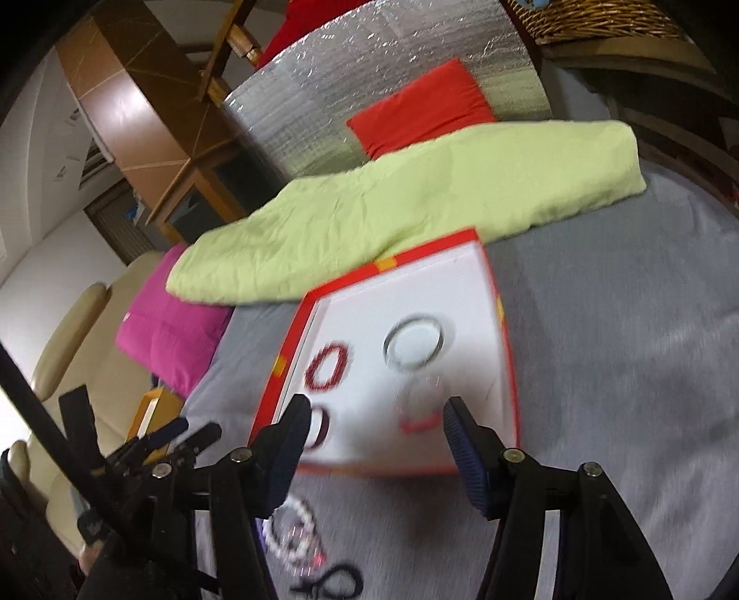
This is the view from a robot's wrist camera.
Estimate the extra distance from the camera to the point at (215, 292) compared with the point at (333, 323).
4.1 in.
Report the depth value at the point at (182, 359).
20.0 in.
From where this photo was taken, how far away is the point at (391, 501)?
7.4 in.
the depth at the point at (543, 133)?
10.6 in.
